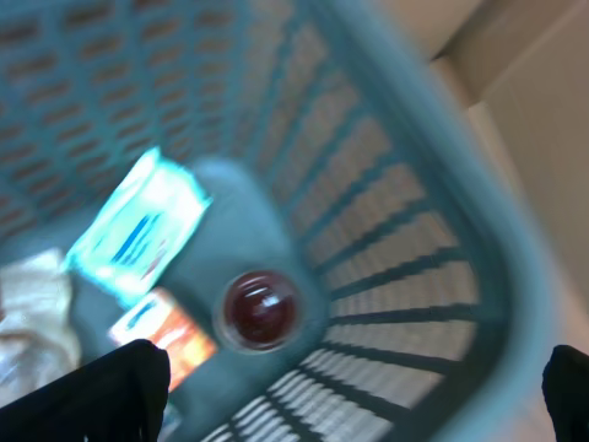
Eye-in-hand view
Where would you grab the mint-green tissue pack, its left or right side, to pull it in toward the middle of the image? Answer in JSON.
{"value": "right"}
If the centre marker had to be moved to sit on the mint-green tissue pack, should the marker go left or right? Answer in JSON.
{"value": "left"}
